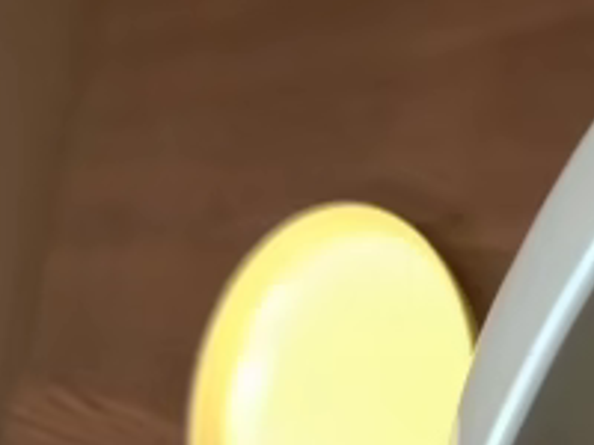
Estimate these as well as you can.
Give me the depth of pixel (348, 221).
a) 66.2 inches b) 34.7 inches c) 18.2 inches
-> c
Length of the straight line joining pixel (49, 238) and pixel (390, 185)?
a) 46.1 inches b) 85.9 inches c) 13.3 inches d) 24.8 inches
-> c
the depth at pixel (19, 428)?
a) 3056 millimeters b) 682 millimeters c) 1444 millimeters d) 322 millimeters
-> b
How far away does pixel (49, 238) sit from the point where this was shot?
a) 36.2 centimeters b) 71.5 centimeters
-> b
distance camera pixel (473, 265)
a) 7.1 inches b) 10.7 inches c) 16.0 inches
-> c
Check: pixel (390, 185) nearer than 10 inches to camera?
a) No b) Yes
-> a
